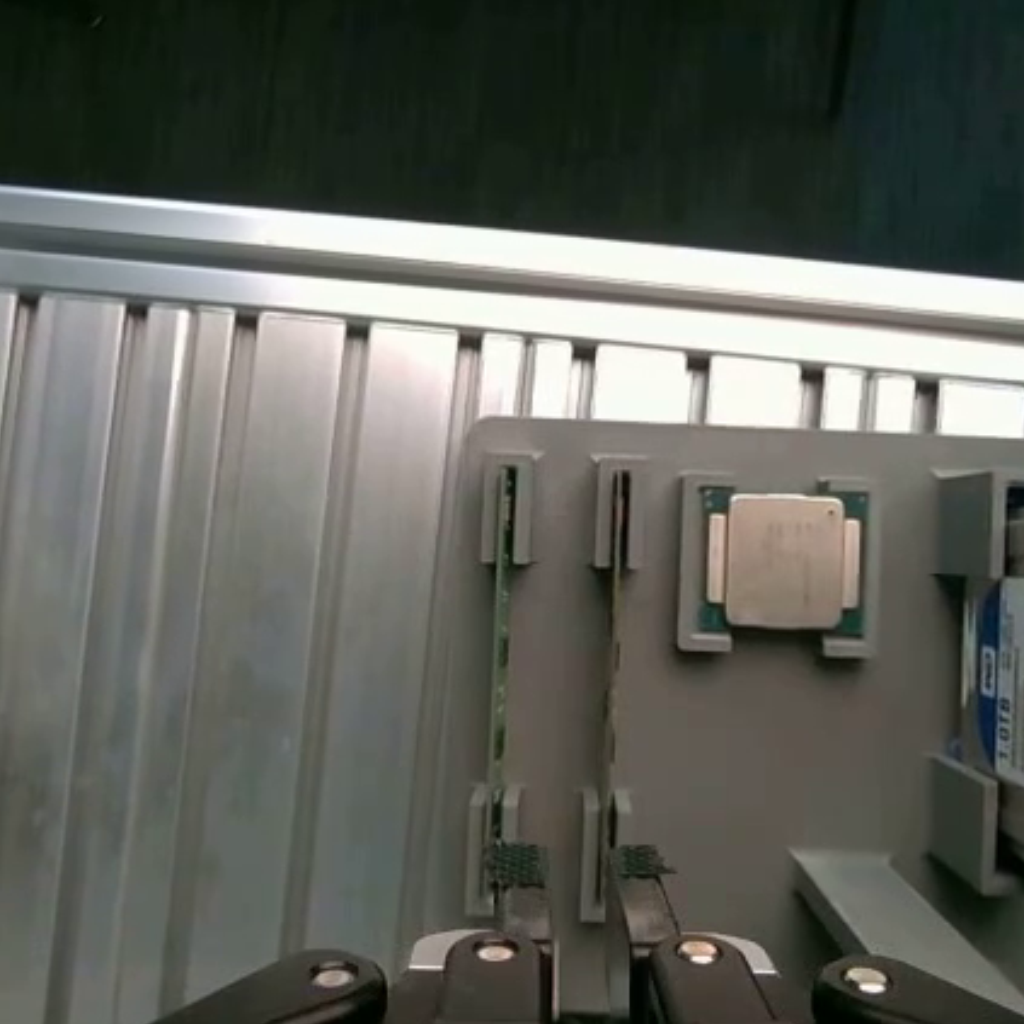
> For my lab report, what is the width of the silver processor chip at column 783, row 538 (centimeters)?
3.7cm
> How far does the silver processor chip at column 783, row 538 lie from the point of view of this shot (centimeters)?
30.8cm
